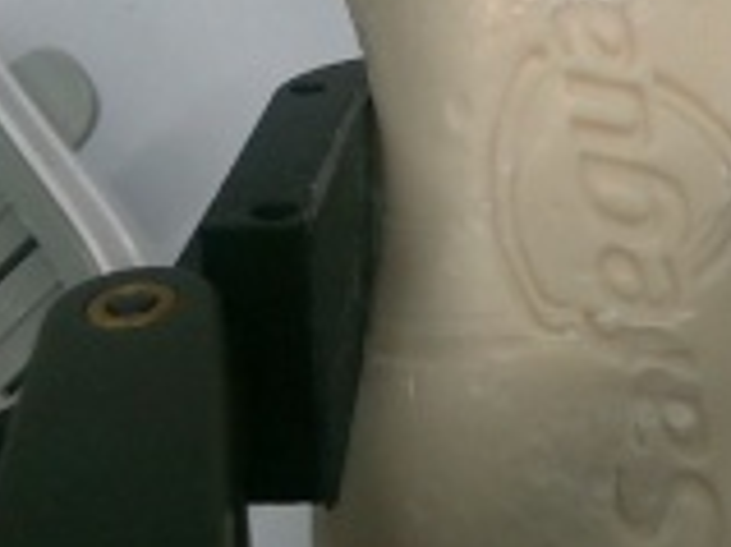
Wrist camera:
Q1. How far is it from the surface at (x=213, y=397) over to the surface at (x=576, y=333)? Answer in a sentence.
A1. Measured in 3D, the distance from the surface at (x=213, y=397) to the surface at (x=576, y=333) is 3.5 centimeters.

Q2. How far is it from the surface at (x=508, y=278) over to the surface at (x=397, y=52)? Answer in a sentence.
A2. Measured in 3D, the distance from the surface at (x=508, y=278) to the surface at (x=397, y=52) is 2.3 centimeters.

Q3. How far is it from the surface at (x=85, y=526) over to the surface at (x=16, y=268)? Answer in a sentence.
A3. Measured in 3D, the distance from the surface at (x=85, y=526) to the surface at (x=16, y=268) is 13.1 centimeters.

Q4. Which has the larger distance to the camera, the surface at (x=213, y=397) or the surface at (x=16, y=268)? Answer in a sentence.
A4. Between the surface at (x=213, y=397) and the surface at (x=16, y=268), the object deeper in the scene is the surface at (x=16, y=268).

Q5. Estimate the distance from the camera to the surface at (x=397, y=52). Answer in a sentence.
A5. The range from the camera to the surface at (x=397, y=52) is 9.3 centimeters.

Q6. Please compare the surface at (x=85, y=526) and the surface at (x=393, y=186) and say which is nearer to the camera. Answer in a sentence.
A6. Comparing the surface at (x=85, y=526) with the surface at (x=393, y=186), the nearer to the camera is the surface at (x=85, y=526).

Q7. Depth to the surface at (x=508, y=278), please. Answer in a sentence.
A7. By my estimate, the surface at (x=508, y=278) is 9.0 centimeters from the camera.

